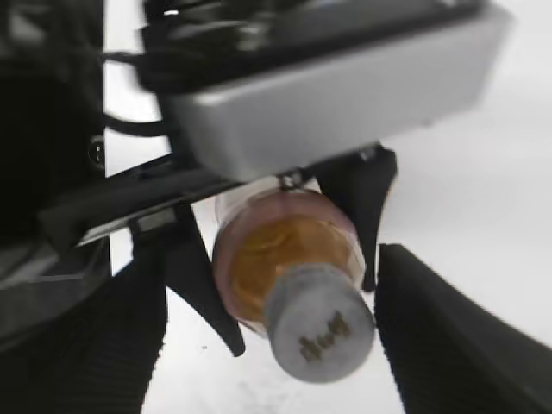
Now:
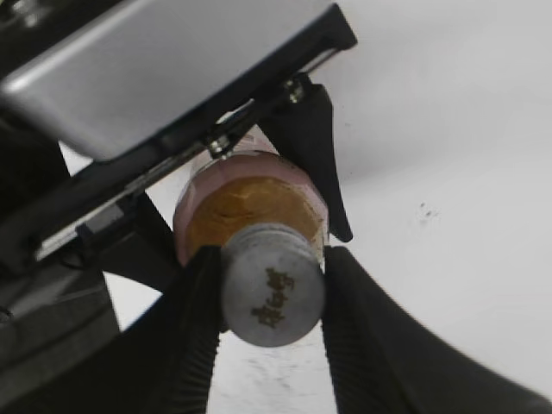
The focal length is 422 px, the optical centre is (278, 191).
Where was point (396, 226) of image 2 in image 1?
hidden
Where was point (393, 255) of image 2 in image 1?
hidden
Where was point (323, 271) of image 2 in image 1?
on the gripper
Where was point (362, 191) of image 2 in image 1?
hidden
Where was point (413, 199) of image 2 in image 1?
hidden
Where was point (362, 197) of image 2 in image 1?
hidden
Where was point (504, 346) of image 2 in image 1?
out of view
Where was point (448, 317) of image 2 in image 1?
hidden
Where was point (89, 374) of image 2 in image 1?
on the gripper
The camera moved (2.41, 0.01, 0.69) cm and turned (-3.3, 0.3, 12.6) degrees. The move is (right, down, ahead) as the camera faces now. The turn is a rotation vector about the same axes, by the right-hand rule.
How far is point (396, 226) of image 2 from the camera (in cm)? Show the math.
Same point in image 1: hidden, so can't triangulate
Depth by eye ≈ 34.2 cm
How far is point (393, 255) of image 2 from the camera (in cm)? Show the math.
Same point in image 1: hidden, so can't triangulate
Depth by eye ≈ 34.7 cm
